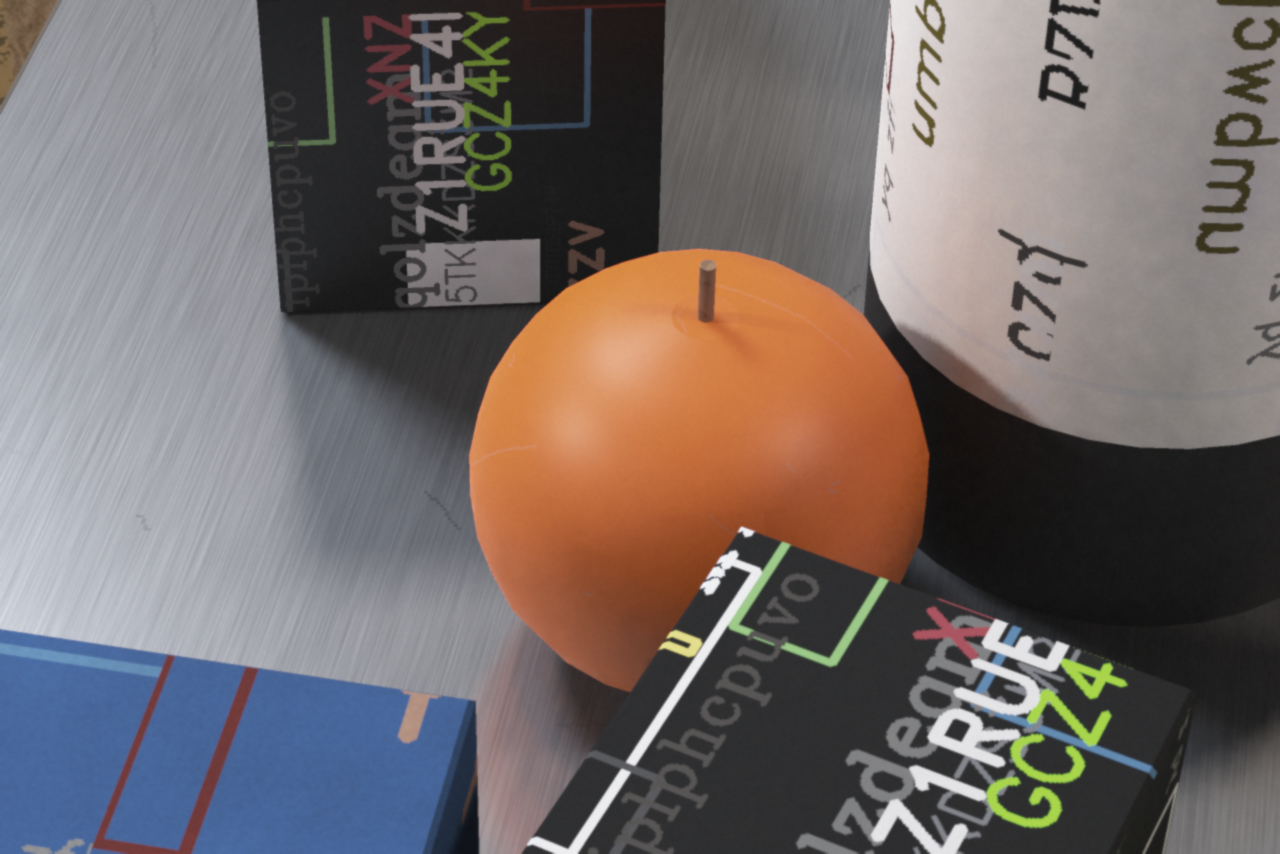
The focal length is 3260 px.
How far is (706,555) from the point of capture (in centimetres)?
47.0

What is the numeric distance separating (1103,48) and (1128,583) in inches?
4.09

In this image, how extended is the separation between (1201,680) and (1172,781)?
0.102 metres

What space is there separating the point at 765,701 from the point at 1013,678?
3.2 centimetres

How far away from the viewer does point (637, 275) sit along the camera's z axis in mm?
491

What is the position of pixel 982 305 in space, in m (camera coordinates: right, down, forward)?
(0.052, -0.018, 0.494)

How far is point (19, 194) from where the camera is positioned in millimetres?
600

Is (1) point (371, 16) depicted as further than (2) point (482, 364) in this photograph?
No

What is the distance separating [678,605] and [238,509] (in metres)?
0.100

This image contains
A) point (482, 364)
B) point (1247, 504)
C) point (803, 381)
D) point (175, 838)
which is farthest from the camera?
point (482, 364)

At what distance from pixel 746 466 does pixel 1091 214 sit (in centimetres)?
6.2

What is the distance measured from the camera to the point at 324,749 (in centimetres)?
40.7

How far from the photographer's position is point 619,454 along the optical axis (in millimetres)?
471

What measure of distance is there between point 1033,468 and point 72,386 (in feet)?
0.554

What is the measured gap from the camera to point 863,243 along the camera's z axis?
59.4 cm

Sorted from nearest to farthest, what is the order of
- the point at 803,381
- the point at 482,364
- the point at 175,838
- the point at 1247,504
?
the point at 175,838 → the point at 803,381 → the point at 1247,504 → the point at 482,364

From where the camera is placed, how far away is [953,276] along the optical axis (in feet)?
1.627

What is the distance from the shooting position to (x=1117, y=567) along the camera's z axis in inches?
20.35

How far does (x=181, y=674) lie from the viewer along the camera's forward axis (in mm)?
416

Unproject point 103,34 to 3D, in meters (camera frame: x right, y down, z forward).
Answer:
(-0.105, -0.077, 0.636)

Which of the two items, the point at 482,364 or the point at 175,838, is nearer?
the point at 175,838

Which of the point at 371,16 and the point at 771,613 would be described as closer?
the point at 771,613

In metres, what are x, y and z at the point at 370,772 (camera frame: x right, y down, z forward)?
(-0.033, 0.043, 0.405)
